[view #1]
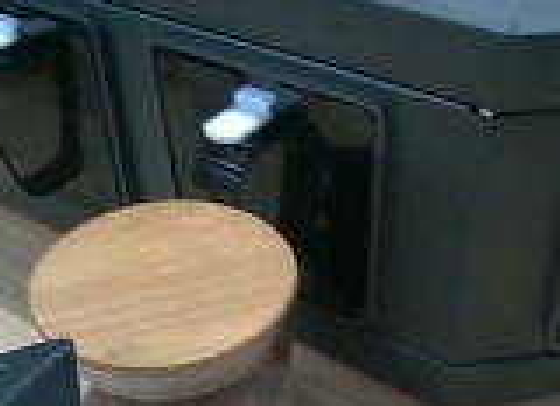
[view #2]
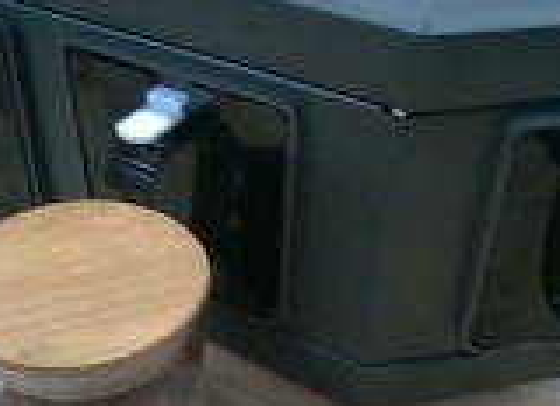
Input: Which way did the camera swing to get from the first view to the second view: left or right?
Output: right
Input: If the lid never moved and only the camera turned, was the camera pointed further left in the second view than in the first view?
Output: no
